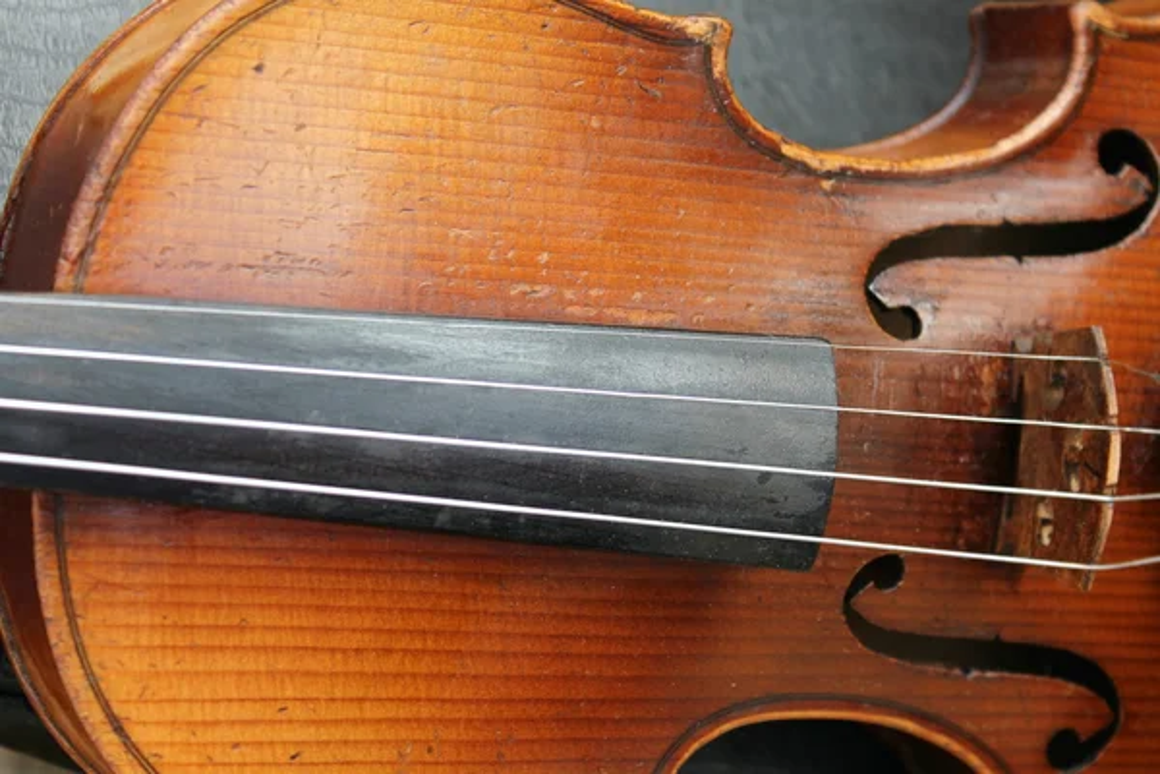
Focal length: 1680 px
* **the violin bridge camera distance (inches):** 10.9
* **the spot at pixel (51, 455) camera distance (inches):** 9.2
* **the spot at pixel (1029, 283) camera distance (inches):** 11.4
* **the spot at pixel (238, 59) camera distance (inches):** 9.9
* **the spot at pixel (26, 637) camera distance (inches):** 10.0
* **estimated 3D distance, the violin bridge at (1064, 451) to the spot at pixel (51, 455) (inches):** 6.3
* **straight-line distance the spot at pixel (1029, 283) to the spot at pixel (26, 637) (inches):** 6.9
